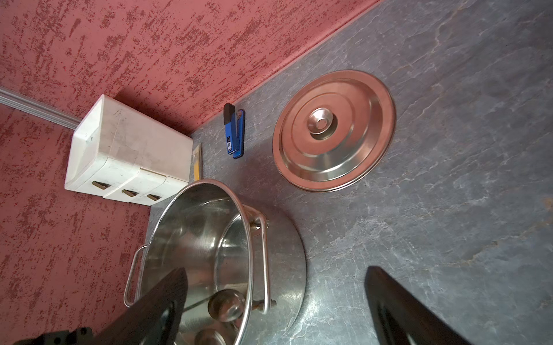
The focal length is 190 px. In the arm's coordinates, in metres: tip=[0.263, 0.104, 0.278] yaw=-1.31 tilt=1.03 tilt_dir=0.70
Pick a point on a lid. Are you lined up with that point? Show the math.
Lid: pixel (337, 120)
Where the gripper would land if it went straight down: (377, 269)
Offset right in the image ≈ -0.020 m
Offset up in the image ≈ 0.252 m
Image right, in the arm's axes = (cos(yaw), sin(yaw)) = (cos(-1.31), sin(-1.31)) = (0.258, -0.966)
Image up, in the arm's axes = (-sin(yaw), cos(yaw)) = (0.966, 0.258)
Move = offset right × image right + offset up × image up = -0.020 × (0.258, -0.966) + 0.252 × (0.966, 0.258) = (0.238, 0.084) m
New position = tip + move = (0.263, 0.104) + (0.238, 0.084) = (0.501, 0.188) m
Length of the move = √(0.238² + 0.084²) = 0.252 m
Lined up (within 0.02 m)? 0.252 ≥ 0.02, so no
